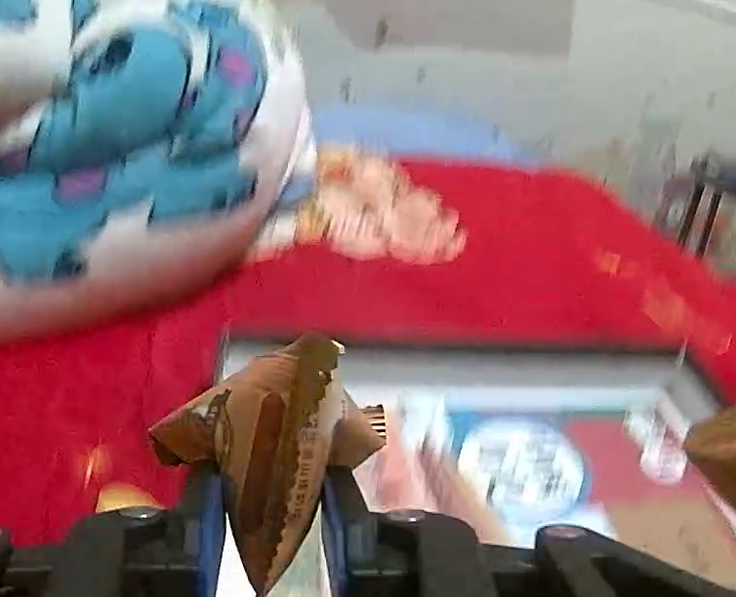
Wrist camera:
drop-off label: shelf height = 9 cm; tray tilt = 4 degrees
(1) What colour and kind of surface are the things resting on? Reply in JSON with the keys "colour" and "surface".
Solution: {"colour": "red", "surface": "cloth"}
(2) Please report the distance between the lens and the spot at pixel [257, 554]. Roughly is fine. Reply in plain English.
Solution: It's roughly 13 cm from the lens.
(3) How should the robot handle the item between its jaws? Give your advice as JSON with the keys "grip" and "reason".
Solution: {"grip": "gentle but steady", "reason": "the thin packaging could crumple or tear"}
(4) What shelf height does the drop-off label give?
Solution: 9 cm
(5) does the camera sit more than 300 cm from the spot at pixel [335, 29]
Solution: No
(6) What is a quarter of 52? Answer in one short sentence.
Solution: A quarter of 52 is 13.
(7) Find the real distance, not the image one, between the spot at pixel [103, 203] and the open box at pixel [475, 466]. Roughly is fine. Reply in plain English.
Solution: 29 cm
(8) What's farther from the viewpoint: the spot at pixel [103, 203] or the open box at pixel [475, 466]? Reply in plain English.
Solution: I'd go with the spot at pixel [103, 203].
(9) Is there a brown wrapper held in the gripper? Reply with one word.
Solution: Yes
